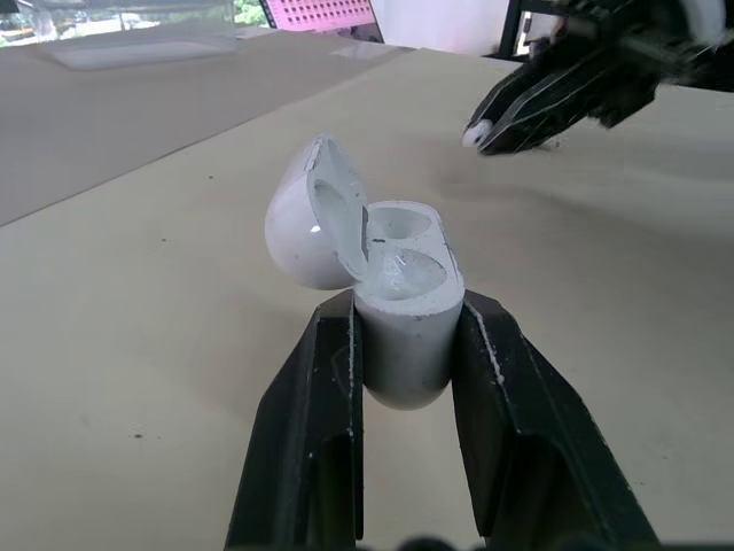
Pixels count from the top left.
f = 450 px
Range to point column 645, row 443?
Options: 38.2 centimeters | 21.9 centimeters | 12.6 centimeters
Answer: 12.6 centimeters
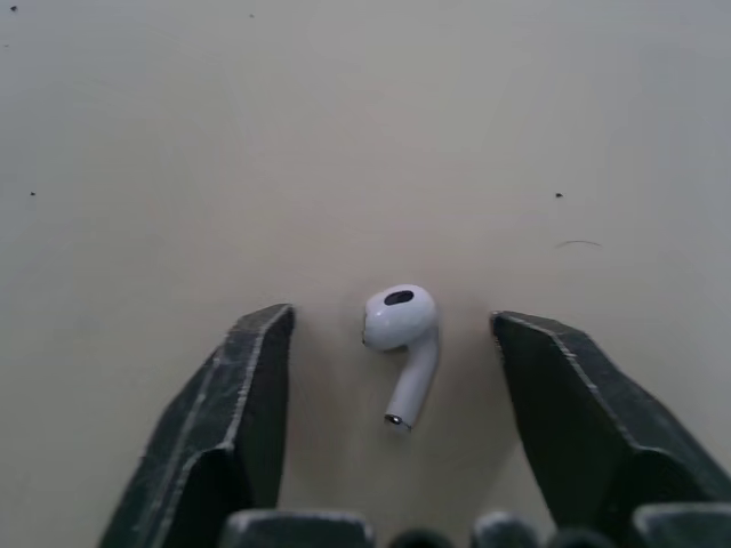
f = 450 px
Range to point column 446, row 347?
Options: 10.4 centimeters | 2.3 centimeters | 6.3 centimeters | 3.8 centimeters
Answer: 10.4 centimeters
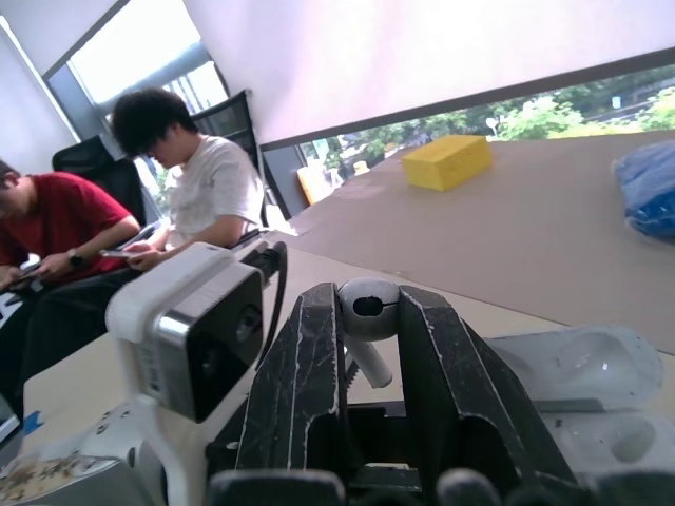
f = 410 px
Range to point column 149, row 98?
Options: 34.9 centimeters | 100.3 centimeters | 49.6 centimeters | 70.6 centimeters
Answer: 100.3 centimeters
